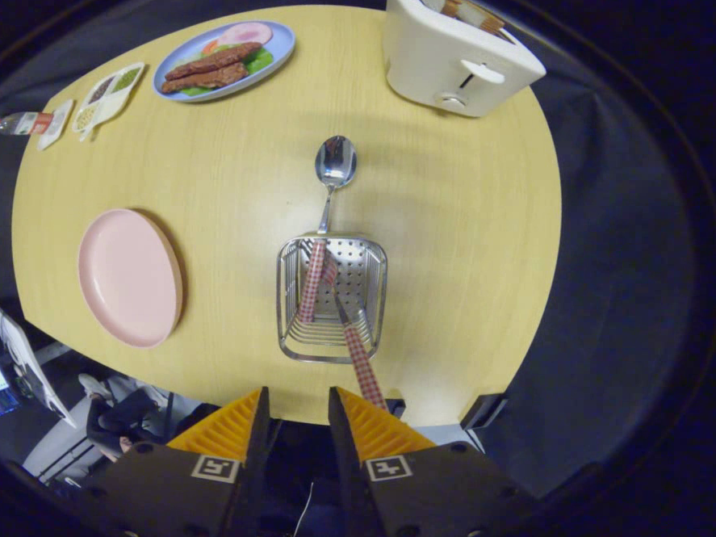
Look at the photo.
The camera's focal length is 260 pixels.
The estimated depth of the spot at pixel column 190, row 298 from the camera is 28 cm.
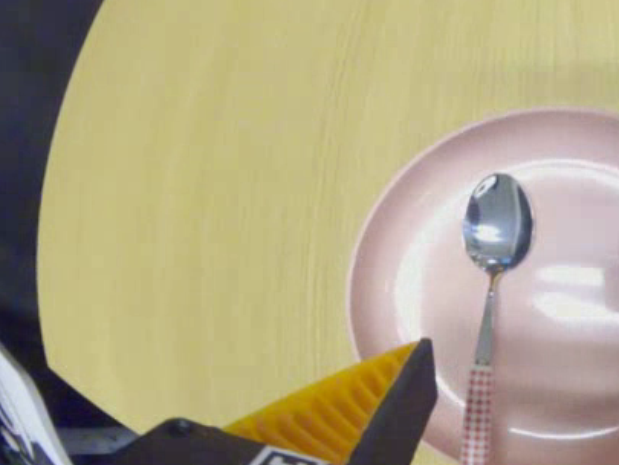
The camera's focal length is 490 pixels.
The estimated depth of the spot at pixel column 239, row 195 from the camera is 37 cm.
